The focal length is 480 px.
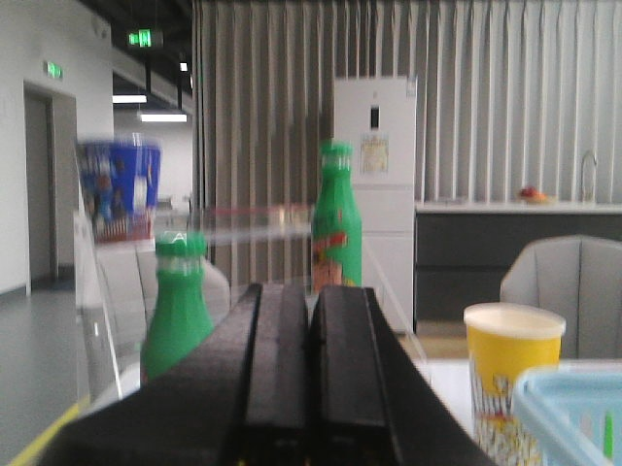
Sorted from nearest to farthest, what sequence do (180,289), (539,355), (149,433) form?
(149,433) < (180,289) < (539,355)

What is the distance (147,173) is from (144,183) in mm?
11

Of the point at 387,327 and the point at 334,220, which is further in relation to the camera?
the point at 334,220

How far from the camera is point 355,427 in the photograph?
0.069 metres

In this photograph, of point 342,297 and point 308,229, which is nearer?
point 342,297

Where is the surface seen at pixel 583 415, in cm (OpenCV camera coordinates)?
(23.6, 17.7, 41.6)

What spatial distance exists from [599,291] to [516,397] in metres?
1.467

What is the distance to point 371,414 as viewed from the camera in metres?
0.071

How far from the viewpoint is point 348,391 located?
0.076 meters

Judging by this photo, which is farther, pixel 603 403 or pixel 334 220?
pixel 334 220

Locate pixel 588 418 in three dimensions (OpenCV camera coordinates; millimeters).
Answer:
(240, 180, 416)

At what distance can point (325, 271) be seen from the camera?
23.23 inches

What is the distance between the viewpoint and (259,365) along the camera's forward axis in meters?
0.084

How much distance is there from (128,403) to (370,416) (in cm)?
3.5

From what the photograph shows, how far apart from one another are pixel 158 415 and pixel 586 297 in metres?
1.887

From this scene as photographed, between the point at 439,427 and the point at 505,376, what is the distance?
57.6 centimetres

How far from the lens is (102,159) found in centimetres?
47.9

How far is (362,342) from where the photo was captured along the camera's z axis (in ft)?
0.296

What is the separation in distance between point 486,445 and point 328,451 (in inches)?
25.15

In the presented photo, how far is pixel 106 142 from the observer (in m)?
0.479

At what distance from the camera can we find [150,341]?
1.311 feet

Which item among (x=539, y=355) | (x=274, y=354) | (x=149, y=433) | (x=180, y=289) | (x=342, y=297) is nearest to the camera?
(x=149, y=433)

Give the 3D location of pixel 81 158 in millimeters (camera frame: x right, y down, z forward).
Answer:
(-232, -53, 483)
